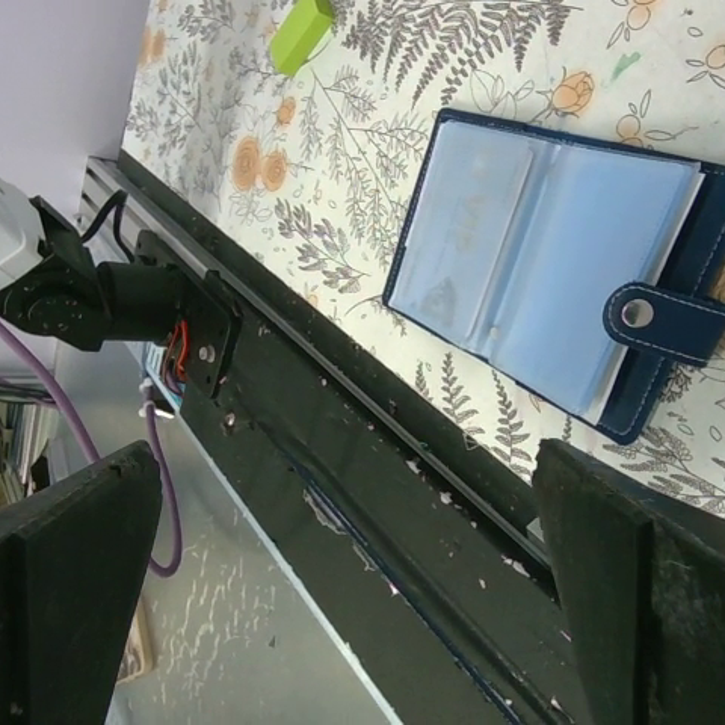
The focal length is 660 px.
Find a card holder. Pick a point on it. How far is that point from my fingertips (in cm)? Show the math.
Where the fingertips would meet: at (347, 450), depth ≈ 14.9 cm
Card holder: at (484, 305), depth ≈ 29.0 cm
Ahead = object depth - fingertip depth = 29.0 - 14.9 = 14.1 cm
Right of the fingertips ≈ 6.0 cm
Down from the fingertips ≈ -4.7 cm
Straight-line distance = sqrt(ahead^2 + right^2 + down^2) = sqrt(14.1^2 + 6.0^2 + (-4.7)^2) = 16.0 cm
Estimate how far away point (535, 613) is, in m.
0.281
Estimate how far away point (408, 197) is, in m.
0.345
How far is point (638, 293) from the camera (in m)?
0.215
